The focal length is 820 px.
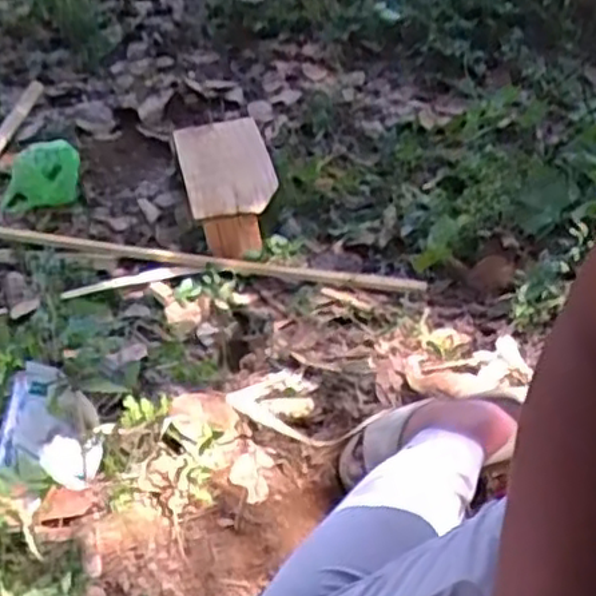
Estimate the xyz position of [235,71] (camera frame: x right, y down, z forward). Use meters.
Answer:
(-0.169, -0.615, 2.208)

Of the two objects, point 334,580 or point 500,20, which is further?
point 500,20

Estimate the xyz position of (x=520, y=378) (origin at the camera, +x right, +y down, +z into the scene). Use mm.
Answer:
(324, 118, 1206)

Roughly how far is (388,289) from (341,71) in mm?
874

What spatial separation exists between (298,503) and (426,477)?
10.43 inches

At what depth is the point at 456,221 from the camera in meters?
1.564

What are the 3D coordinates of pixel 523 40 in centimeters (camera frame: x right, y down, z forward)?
(60.7, -69.4, 222.3)

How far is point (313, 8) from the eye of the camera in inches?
90.04

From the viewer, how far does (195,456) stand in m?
1.101

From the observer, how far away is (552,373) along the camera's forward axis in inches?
19.15

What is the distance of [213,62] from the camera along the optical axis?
2.239 m

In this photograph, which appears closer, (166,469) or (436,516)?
(436,516)

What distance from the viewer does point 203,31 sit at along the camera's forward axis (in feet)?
7.683

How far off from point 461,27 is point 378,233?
0.848m

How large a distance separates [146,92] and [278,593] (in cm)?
167.2

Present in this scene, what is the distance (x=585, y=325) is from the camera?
1.558 feet

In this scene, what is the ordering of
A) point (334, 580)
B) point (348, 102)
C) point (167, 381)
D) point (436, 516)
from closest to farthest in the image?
point (334, 580) < point (436, 516) < point (167, 381) < point (348, 102)

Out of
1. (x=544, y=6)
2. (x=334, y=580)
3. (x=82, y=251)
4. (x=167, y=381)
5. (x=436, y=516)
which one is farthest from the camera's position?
(x=544, y=6)

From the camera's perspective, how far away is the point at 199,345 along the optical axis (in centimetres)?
144.2

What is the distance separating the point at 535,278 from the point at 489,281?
180 millimetres

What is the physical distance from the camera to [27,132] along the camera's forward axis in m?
2.092

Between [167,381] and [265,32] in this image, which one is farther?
[265,32]

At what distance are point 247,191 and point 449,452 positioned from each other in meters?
0.935
